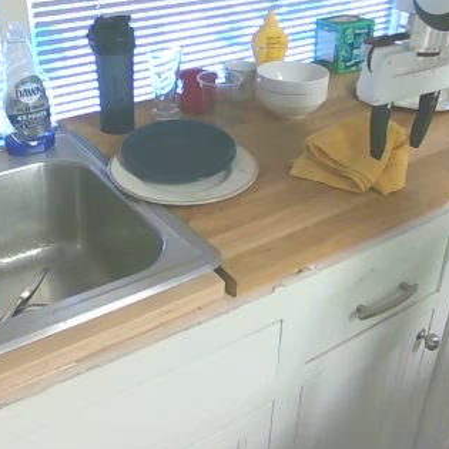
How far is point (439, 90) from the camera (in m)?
0.88
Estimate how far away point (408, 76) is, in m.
0.81
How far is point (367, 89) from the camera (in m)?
0.80
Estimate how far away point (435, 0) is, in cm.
65.6
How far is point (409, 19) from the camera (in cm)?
78.2
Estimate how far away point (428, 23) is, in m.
0.69
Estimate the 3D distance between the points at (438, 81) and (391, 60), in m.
0.13
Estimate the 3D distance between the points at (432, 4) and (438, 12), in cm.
1.1
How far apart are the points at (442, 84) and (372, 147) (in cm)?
13.9
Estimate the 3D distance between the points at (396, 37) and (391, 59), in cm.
3.5
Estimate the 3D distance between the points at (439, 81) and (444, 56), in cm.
3.9
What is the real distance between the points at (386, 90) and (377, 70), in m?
0.04
